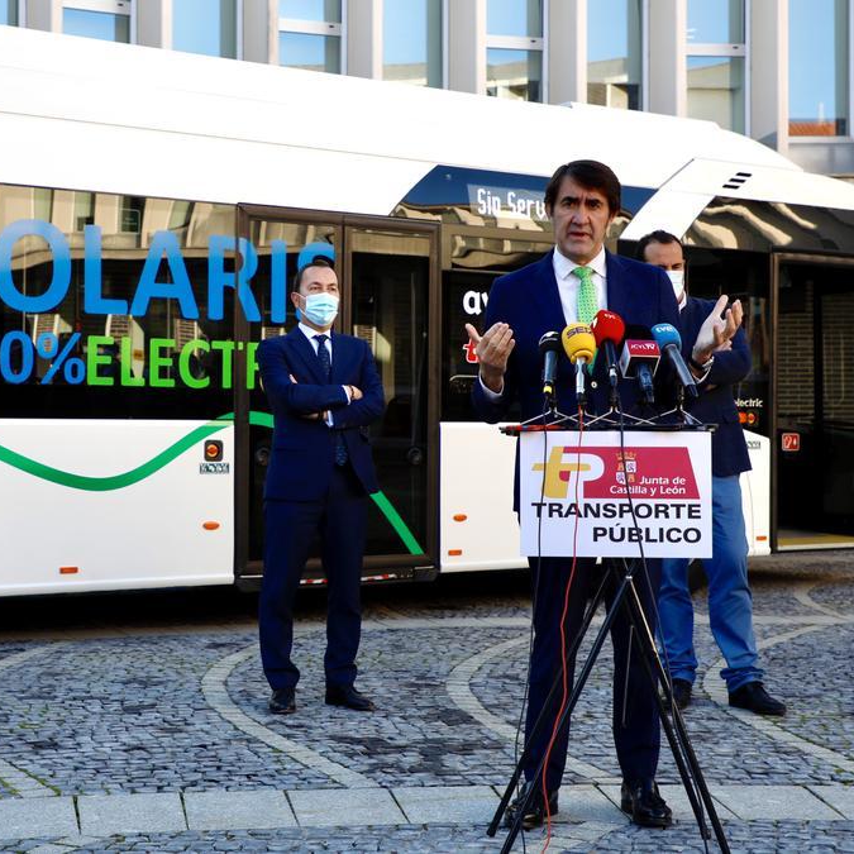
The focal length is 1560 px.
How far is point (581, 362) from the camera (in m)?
4.059
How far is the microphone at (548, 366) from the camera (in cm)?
425.0
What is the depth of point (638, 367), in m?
4.277
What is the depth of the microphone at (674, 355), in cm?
420.7
